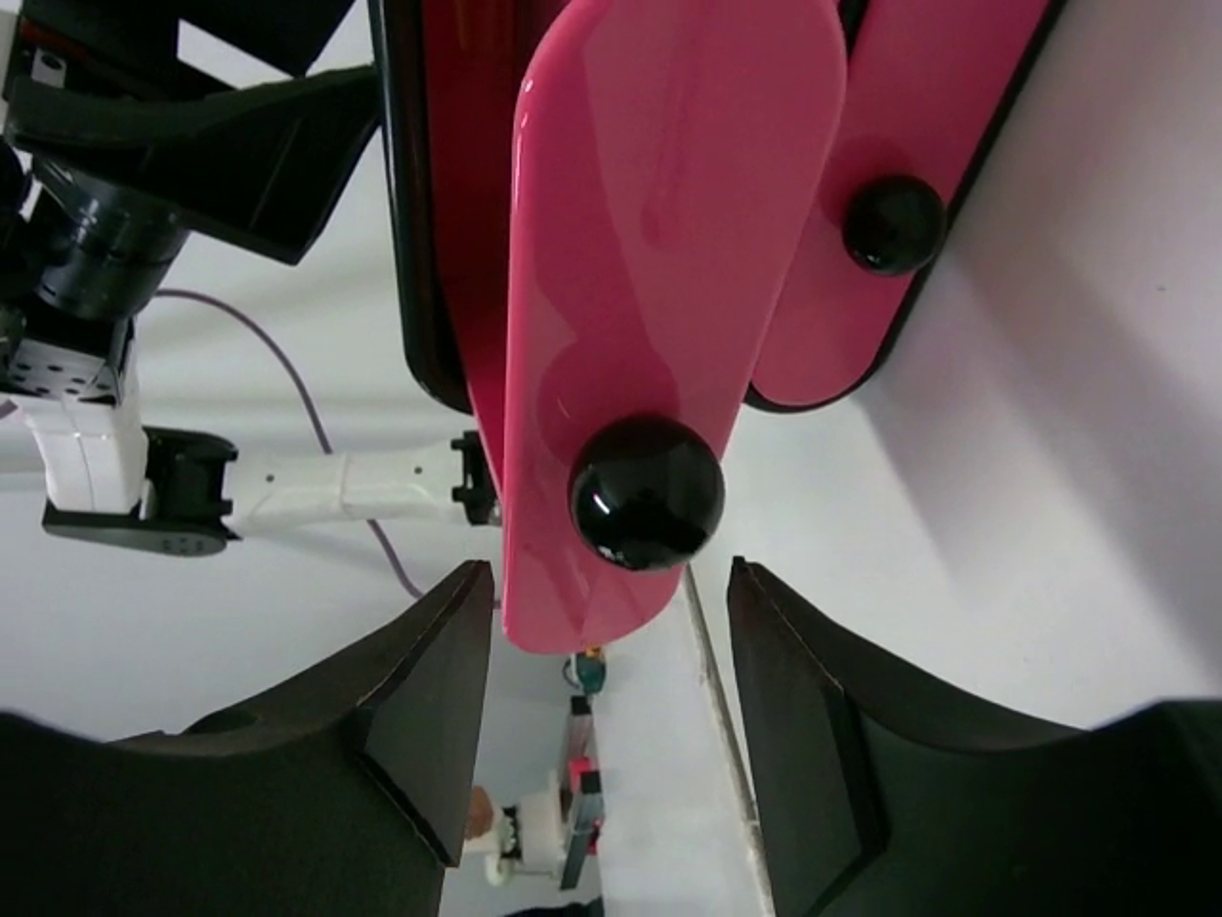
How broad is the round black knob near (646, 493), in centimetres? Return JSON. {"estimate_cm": 2.6}
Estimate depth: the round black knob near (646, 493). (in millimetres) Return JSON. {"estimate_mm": 125}
